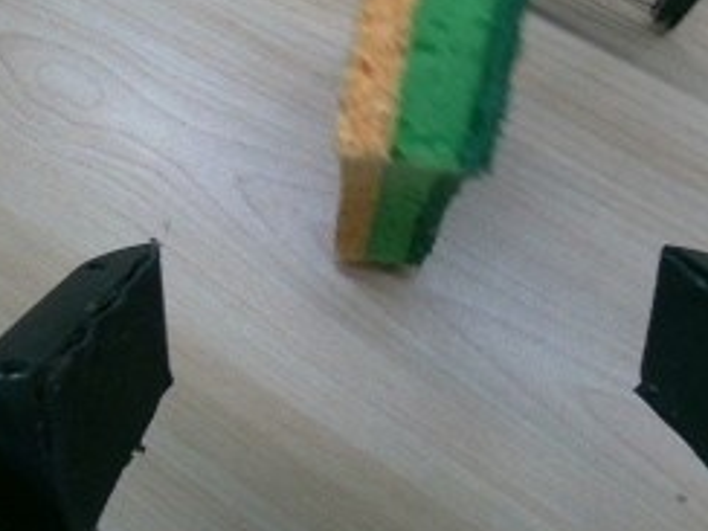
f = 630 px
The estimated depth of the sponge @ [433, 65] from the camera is ten centimetres.
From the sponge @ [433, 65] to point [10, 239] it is sixteen centimetres.
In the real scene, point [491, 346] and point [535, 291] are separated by two centimetres, point to point.
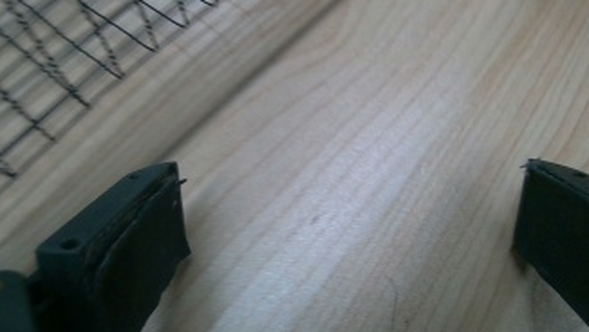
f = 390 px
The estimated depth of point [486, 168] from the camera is eleven centimetres.
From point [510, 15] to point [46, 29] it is sixteen centimetres.
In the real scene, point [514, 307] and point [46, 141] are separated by thirteen centimetres, point to point.
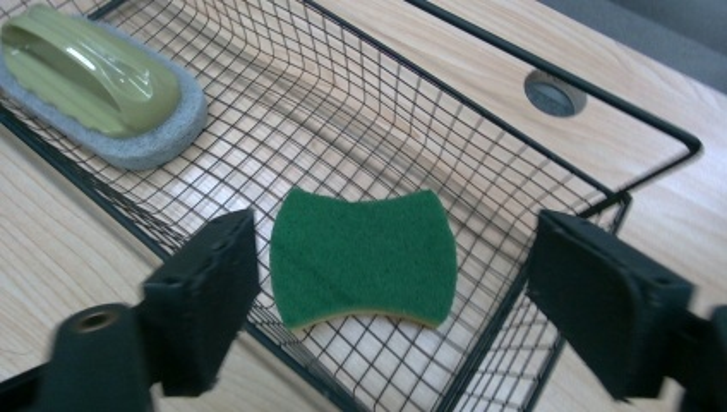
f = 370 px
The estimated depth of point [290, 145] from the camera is twenty-six centimetres.
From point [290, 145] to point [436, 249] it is twelve centimetres.
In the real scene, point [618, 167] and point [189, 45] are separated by thirty-three centimetres, point to point.
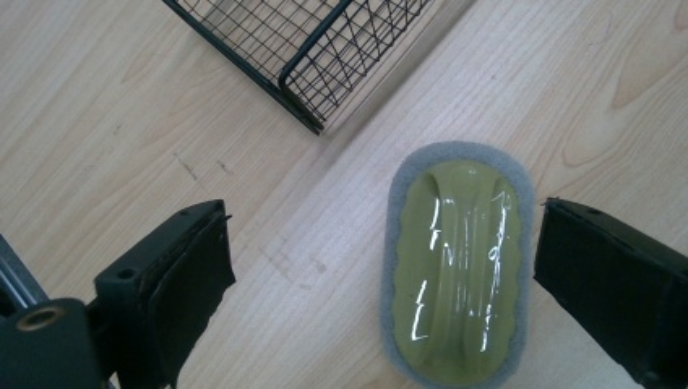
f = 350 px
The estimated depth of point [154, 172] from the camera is twenty-seven centimetres.
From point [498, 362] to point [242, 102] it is twenty-three centimetres.
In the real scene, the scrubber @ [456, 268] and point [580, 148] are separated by eleven centimetres, point to point.
